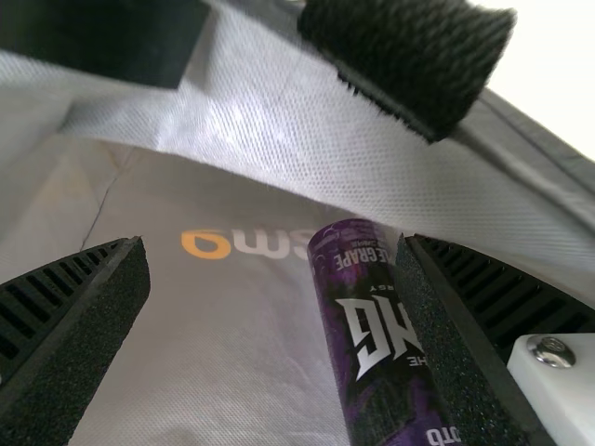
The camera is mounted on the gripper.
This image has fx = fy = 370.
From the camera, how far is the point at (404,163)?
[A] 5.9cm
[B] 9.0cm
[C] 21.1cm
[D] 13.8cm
[B]
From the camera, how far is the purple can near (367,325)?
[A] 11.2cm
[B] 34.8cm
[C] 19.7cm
[C]
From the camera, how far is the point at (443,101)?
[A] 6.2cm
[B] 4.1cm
[A]
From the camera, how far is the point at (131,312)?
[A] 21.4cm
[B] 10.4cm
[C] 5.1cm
[B]
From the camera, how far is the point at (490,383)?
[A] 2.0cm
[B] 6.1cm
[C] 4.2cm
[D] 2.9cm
[B]
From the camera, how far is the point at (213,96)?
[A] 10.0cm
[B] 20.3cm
[A]
